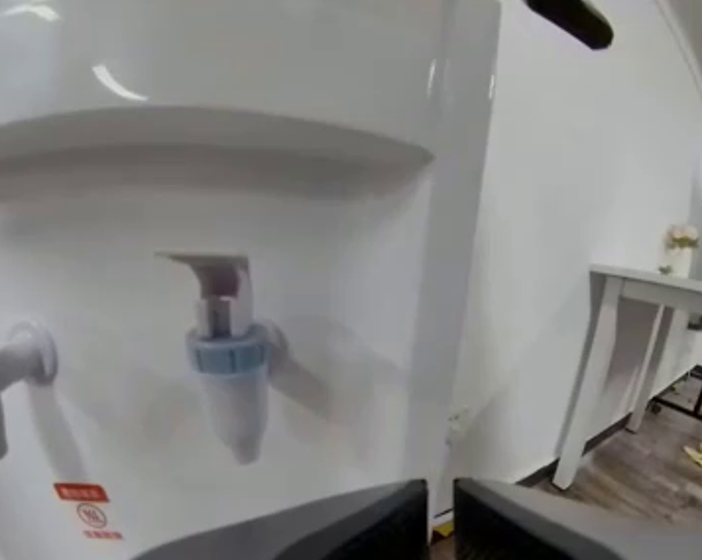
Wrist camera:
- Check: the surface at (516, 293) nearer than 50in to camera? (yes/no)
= Yes
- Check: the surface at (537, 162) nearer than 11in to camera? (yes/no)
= No
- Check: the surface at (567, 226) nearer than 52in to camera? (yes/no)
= Yes
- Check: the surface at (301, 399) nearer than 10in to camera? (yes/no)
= Yes
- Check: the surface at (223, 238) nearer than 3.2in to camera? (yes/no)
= No
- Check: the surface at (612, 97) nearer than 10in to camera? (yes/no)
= No
